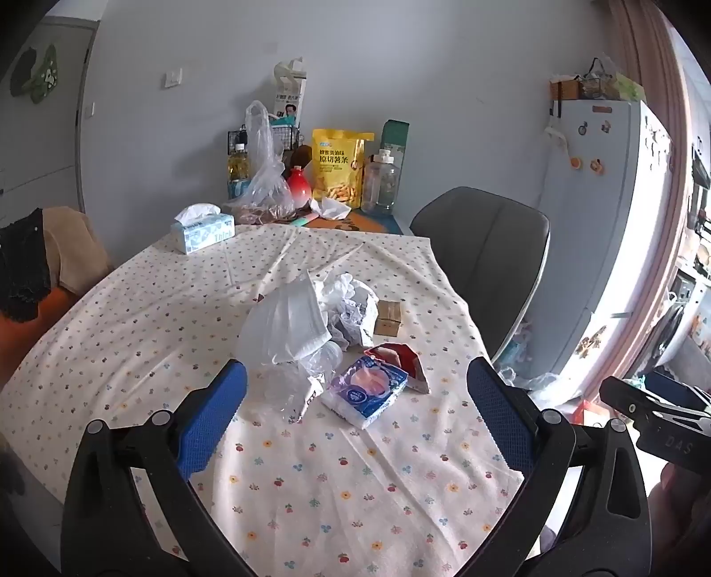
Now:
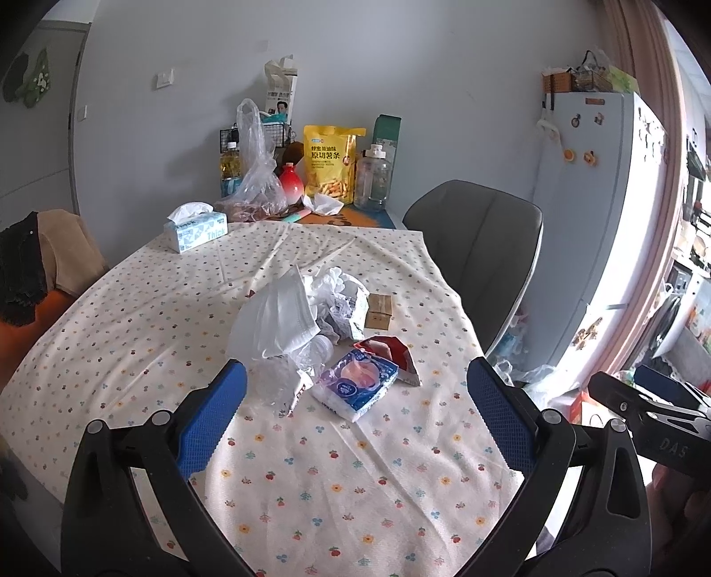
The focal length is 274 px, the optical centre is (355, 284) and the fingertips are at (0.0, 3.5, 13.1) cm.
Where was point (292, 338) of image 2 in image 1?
[303, 345]
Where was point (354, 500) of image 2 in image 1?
[363, 507]
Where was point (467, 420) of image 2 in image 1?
[475, 428]
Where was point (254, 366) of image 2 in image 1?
[263, 371]
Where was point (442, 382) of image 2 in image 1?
[450, 390]
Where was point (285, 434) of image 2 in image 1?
[294, 441]
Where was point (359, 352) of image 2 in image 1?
[369, 359]
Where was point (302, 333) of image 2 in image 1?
[313, 340]
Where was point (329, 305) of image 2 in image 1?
[340, 311]
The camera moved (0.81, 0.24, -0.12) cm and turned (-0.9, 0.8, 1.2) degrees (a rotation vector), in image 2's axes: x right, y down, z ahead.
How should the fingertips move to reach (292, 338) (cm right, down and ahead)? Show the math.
Same point in image 1: (303, 345)
Lens distortion: small
With the camera's turn undone = (303, 345) rotated by (0.9, -0.8, -1.2) degrees = (300, 342)
Parallax in x = 300 - 292 = 8 px, too small to triangulate
Depth ≈ 23.4 cm
Right of the camera ≈ -5.5 cm
Down from the camera ≈ 4.8 cm
From the fingertips = (right, down, depth) - fingertips = (-5.5, 4.8, 23.4) - (0.0, 3.5, 13.1) = (-5.5, 1.3, 10.3) cm
If I closed now, would that point be between the fingertips? no
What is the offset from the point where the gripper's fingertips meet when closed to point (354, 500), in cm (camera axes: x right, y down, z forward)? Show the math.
Same point in image 1: (363, 507)
Lens distortion: too large to triangulate
Depth ≈ 15.9 cm
Right of the camera ≈ 0.0 cm
Down from the camera ≈ 16.4 cm
From the fingertips = (right, down, depth) - fingertips = (0.0, 16.4, 15.9) - (0.0, 3.5, 13.1) = (0.0, 12.9, 2.8) cm
If I closed now, would that point be between the fingertips? no
